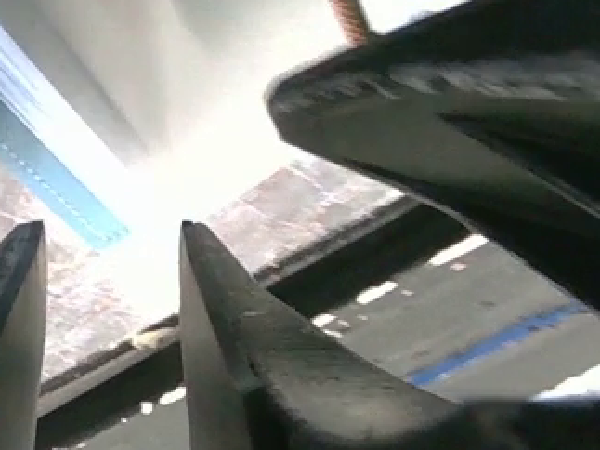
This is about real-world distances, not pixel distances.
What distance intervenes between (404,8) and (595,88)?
0.320 feet

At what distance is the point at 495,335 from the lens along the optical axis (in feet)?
0.943

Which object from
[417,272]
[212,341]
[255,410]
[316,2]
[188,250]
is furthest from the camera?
[417,272]

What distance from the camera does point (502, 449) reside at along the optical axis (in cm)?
3.7

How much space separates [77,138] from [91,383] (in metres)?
0.103

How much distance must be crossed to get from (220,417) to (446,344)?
192mm

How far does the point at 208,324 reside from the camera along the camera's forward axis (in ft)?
0.344

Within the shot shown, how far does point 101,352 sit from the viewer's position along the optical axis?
0.716 ft

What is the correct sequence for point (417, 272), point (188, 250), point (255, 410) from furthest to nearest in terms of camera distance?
point (417, 272)
point (188, 250)
point (255, 410)

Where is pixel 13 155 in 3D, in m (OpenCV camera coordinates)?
(-0.057, -0.014, 0.154)

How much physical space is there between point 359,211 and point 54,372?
0.093m

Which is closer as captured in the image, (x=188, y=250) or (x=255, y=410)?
(x=255, y=410)

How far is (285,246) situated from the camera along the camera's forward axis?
21.4 centimetres

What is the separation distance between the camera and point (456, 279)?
25.6 centimetres

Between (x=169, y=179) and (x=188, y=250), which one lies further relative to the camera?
(x=169, y=179)

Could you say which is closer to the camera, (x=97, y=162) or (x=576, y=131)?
(x=576, y=131)

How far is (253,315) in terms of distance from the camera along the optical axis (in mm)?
101

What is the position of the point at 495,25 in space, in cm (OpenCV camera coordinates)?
(1.8, -1.9, 8.1)

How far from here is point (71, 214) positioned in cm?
17.2

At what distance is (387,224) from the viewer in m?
0.234

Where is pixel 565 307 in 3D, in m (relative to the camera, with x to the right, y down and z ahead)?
(0.083, 0.026, 0.288)

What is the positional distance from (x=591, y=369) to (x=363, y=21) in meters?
0.208
